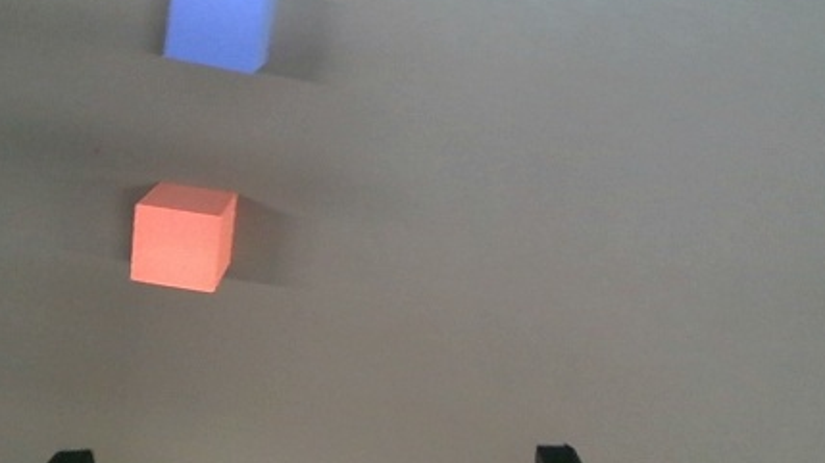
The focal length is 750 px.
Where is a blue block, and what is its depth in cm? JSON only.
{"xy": [222, 12], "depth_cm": 49.1}
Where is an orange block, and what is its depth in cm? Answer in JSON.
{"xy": [183, 223], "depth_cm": 53.3}
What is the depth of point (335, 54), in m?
0.554
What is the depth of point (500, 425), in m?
0.641
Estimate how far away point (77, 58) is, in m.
0.563
